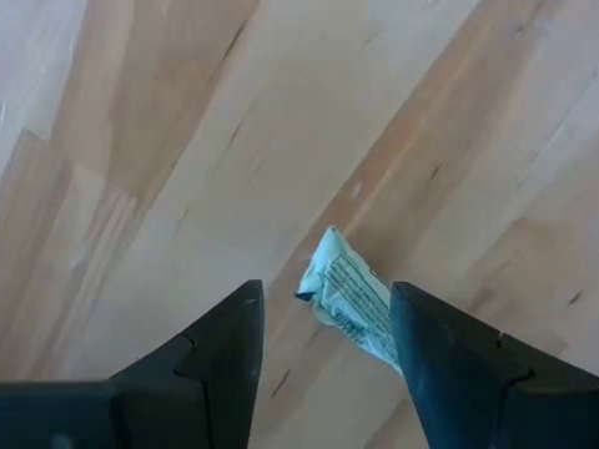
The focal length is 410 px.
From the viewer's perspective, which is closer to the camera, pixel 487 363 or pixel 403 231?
pixel 487 363

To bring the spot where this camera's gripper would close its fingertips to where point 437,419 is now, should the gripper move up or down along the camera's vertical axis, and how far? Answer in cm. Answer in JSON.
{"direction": "down", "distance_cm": 1.9}

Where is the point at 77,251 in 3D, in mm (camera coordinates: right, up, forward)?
(-70, -8, 125)

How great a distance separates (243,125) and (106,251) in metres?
0.059

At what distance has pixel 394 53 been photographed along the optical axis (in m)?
0.103

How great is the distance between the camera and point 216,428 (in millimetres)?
63

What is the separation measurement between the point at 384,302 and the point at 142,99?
0.088 meters

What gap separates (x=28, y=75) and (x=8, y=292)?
0.071m

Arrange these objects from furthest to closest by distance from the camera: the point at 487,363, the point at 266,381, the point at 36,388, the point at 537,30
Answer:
the point at 266,381
the point at 537,30
the point at 487,363
the point at 36,388

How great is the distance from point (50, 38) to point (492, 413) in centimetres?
13.1

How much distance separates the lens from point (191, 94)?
10.8cm

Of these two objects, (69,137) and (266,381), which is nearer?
(69,137)

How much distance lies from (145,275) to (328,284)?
0.058m

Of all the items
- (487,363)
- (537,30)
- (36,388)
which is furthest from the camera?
(537,30)

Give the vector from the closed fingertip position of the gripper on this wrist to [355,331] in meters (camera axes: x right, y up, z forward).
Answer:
(0.008, -0.011, 0.008)

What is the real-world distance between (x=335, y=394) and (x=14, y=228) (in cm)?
11.7

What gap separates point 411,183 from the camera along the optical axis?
11.3 cm

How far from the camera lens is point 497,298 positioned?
12.3 cm

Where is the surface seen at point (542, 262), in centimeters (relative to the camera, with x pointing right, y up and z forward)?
(7.1, -1.1, 11.9)

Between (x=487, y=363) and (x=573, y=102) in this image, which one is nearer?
(x=487, y=363)

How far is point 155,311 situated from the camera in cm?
13.1

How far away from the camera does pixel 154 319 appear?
0.432 ft

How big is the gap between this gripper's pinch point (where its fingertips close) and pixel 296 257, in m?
0.018

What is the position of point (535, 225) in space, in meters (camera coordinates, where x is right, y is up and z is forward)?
(0.067, 0.000, 0.115)

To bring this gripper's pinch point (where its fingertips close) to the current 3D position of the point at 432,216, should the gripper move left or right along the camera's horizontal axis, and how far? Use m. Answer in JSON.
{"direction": "right", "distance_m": 0.030}

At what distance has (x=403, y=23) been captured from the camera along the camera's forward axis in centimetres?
10.0

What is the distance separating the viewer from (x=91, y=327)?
0.439ft
